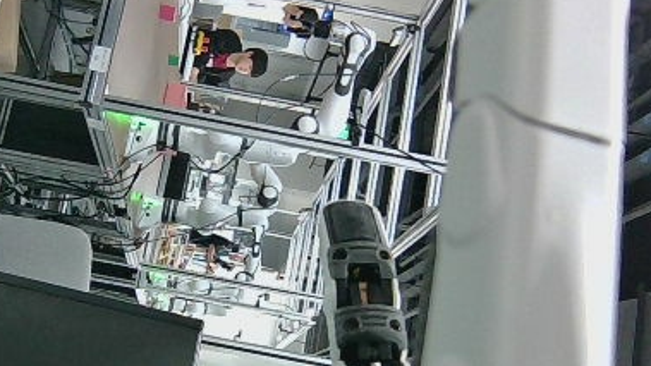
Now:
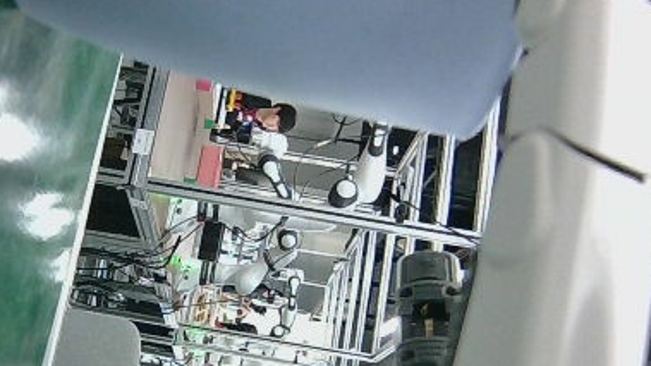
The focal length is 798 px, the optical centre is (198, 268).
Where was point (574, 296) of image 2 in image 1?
moved
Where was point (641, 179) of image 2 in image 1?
moved
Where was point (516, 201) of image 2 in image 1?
moved
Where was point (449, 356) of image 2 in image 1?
on the gripper
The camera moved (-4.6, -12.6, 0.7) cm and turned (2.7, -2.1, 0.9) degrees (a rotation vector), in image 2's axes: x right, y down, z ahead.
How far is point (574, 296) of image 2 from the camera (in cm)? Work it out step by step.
Match in image 1: it moved, so can't triangulate
Estimated depth ≈ 8.6 cm
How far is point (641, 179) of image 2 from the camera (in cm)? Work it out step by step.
Match in image 1: it moved, so can't triangulate
Estimated depth ≈ 8.7 cm
